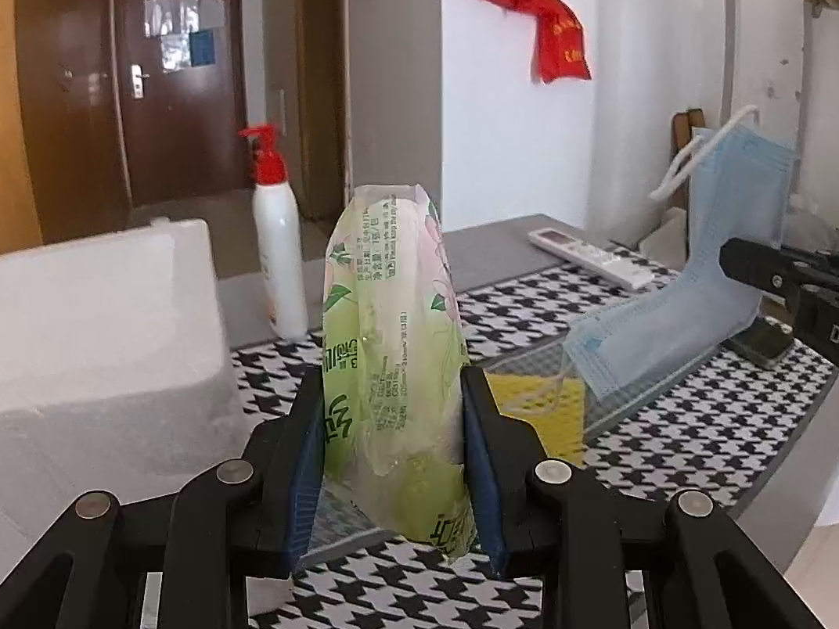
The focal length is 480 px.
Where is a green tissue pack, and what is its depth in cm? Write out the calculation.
Location: (393, 354)
Edges: (323, 374), (461, 369)
Apparent span = sqrt((461 - 323)^2 + (374 - 369)^2) = 138 px
Real span ≈ 3.1 cm
Depth = focal length * real span / apparent span = 480 * 3.1 / 138 = 10.8 cm
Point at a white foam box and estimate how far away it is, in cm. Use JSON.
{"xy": [51, 361], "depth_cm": 14.0}
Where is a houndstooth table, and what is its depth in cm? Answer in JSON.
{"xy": [388, 627], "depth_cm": 19.3}
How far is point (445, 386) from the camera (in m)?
0.100
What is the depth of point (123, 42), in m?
3.002
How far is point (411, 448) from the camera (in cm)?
9.3
